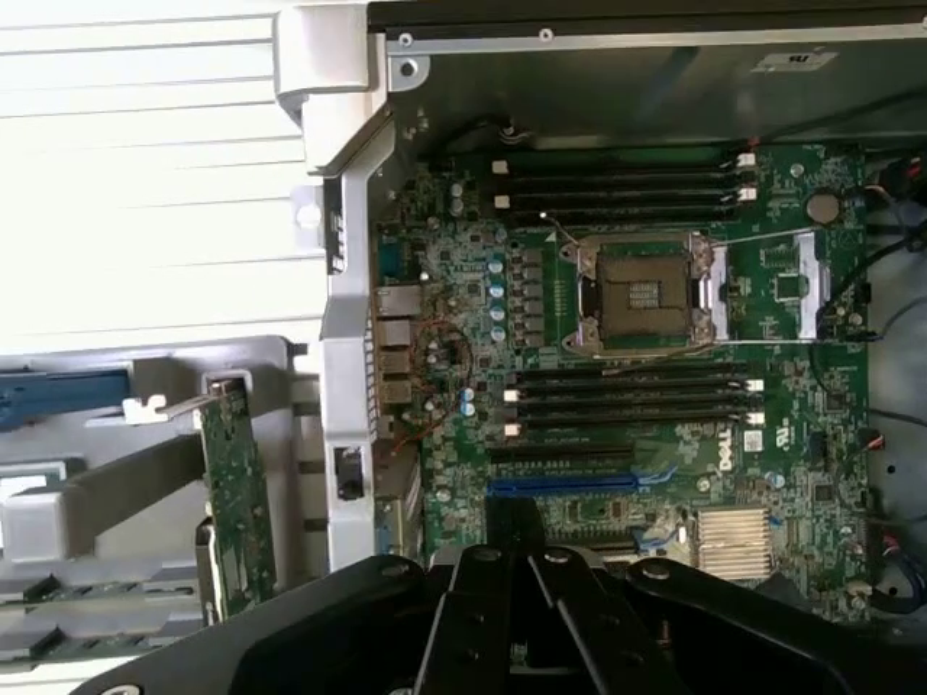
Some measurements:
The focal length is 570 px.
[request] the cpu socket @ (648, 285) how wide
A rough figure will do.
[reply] About 86 millimetres
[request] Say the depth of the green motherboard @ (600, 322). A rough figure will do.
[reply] About 357 millimetres
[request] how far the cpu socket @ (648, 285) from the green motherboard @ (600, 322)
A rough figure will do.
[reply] About 38 millimetres
